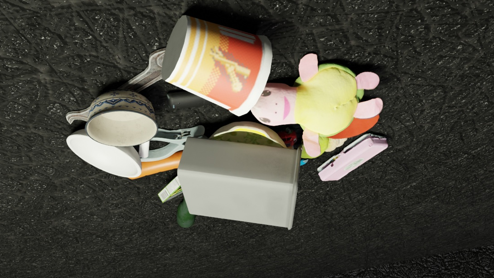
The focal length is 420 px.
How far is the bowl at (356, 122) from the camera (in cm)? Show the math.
Endpoints: (378, 98), (341, 138)
True size ≈ 11.5 cm
Apparent size = √((378 - 341)² + (138 - 98)²) = 54 px
Distance = focal length × true size / apparent size = 420 × 11.5 / 54 = 89.4 cm
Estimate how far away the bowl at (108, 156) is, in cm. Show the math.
Endpoints: (66, 140), (141, 167)
True size ≈ 15.4 cm
Apparent size = √((141 - 66)² + (167 - 140)²) = 80 px
Distance = focal length × true size / apparent size = 420 × 15.4 / 80 = 80.8 cm
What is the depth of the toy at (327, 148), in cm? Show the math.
Endpoints: (301, 156), (347, 138)
True size ≈ 11.3 cm
Apparent size = √((347 - 301)² + (156 - 138)²) = 49 px
Distance = focal length × true size / apparent size = 420 × 11.3 / 49 = 96.9 cm
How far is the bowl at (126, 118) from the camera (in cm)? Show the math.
Endpoints: (85, 127), (158, 127)
True size ≈ 12.2 cm
Apparent size = 158 - 85 = 73 px
Distance = focal length × true size / apparent size = 420 × 12.2 / 73 = 70.2 cm
